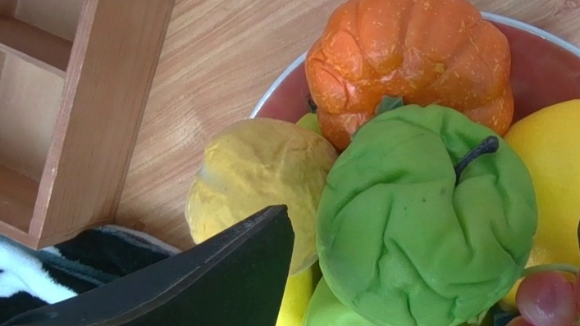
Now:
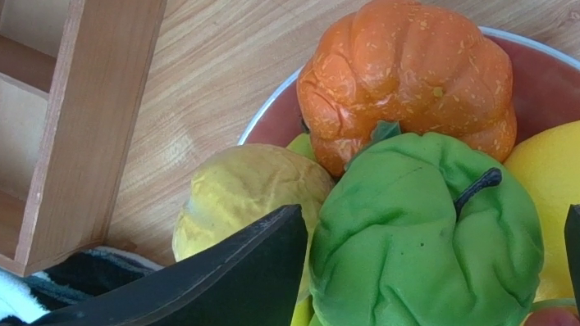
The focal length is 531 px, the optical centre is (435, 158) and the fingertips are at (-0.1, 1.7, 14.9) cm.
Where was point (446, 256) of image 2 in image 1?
[446, 212]
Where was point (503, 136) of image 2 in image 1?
[500, 113]
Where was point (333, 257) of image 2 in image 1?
[340, 214]
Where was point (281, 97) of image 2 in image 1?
[289, 79]
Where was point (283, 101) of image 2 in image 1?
[290, 82]
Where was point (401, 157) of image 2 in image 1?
[404, 125]
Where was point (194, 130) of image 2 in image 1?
[203, 112]
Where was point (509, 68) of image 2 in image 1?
[507, 49]
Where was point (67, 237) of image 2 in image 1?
[79, 213]
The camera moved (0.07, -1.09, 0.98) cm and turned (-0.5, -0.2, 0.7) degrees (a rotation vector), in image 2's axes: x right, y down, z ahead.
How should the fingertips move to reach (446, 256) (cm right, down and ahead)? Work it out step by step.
Match in image 1: (446, 212)
Lens distortion: small
Corrected for the turn = (446, 212) rotated by (0.5, 0.2, -0.7) degrees = (448, 207)
Parallax in y = 207 − 256 = -49 px
Pixels from centre = 207 − 158 = 49 px
Depth = (focal length × move down − pixels from centre × move ahead) ÷ parallax = (531 × (-1.09) − 49 × 0.98) ÷ (-49) = (-578.79 − 48.02) ÷ (-49) = -626.81 ÷ (-49) = 12.8 cm
Right of the camera = (x − centre x) × depth ÷ focal length = (446 − 435) × 12.8 ÷ 531 = 0.3 cm
Down from the camera = (y − centre y) × depth ÷ focal length = (256 − 158) × 12.8 ÷ 531 = 2.4 cm
Offset = (right, down, depth) − fingertips = (0.3, 2.4, 12.8) − (-0.1, 1.7, 14.9) = (0.4, 0.7, -2.1) cm
If I closed now, would that point be between the fingertips? maybe
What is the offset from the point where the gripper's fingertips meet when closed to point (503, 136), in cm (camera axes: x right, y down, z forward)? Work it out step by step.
Match in image 1: (500, 113)
Lens distortion: small
Corrected for the turn = (500, 113) rotated by (0.5, 0.2, -0.7) degrees = (501, 108)
Parallax in y = 108 − 136 = -28 px
Pixels from centre = 108 − 158 = -50 px
Depth = (focal length × move down − pixels from centre × move ahead) ÷ parallax = (531 × (-1.09) − (-50) × 0.98) ÷ (-28) = (-578.79 − (-49)) ÷ (-28) = -529.79 ÷ (-28) = 18.9 cm
Right of the camera = (x − centre x) × depth ÷ focal length = (503 − 435) × 18.9 ÷ 531 = 2.4 cm
Down from the camera = (y − centre y) × depth ÷ focal length = (136 − 158) × 18.9 ÷ 531 = -0.8 cm
Offset = (right, down, depth) − fingertips = (2.4, -0.8, 18.9) − (-0.1, 1.7, 14.9) = (2.5, -2.5, 4.0) cm
If I closed now, would that point be between the fingertips? no
